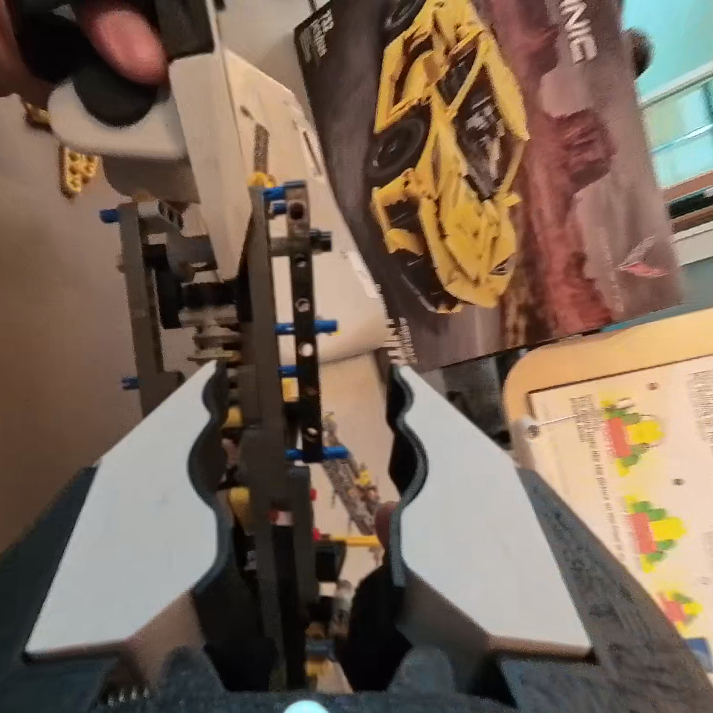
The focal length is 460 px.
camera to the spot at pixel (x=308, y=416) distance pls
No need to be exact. 7 inches.
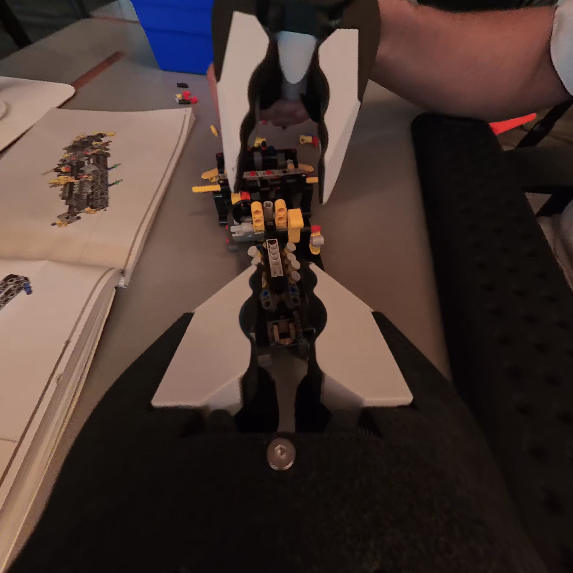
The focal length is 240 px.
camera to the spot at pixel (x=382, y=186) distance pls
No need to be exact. 11 inches.
